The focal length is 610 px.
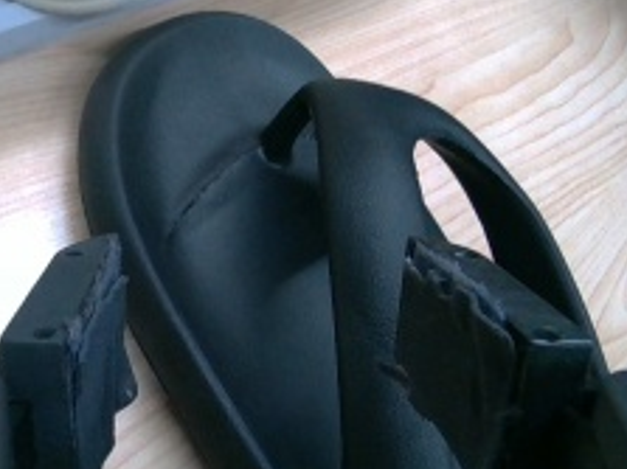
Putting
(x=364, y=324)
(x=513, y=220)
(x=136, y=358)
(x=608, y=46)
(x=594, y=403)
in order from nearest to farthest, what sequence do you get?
(x=594, y=403) → (x=364, y=324) → (x=136, y=358) → (x=513, y=220) → (x=608, y=46)

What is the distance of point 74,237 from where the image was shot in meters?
0.173

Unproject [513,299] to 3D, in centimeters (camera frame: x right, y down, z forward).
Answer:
(2.6, 0.9, 8.6)

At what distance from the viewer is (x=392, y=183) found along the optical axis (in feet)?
0.523

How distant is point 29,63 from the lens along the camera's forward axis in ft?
0.627

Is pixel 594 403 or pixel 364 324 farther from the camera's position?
pixel 364 324

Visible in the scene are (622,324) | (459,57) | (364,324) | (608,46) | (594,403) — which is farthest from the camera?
(608,46)

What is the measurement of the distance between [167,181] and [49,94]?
5.3cm

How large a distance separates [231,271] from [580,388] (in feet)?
0.374

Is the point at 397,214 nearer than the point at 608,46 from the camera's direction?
Yes

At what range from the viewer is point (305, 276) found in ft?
0.624

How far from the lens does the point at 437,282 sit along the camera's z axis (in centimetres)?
9.6

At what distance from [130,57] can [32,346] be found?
143 millimetres

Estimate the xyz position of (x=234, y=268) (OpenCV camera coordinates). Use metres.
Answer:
(-0.023, 0.010, 0.178)

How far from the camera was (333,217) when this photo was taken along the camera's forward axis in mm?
155

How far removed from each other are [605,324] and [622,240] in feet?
0.173

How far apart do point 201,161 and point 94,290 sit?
112mm

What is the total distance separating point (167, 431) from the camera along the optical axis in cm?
16.3

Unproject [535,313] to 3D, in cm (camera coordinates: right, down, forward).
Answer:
(2.8, 1.0, 8.3)

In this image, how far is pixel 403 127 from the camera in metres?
0.173

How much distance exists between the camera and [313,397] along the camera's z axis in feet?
0.546

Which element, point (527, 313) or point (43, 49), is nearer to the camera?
point (527, 313)
